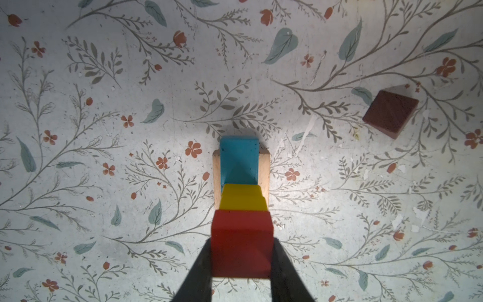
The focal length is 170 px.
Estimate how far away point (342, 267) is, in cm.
20.5
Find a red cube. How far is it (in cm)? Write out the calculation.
Pixel: (242, 230)
Edges: (211, 243), (273, 245)
Apparent size = √((273 − 211)² + (245 − 243)²) = 62 px
Physical size ≈ 3.0 cm
Depth = focal length × physical size / apparent size = 170 × 3.0 / 62 = 8.2 cm
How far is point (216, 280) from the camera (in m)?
0.212
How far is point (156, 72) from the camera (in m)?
0.157
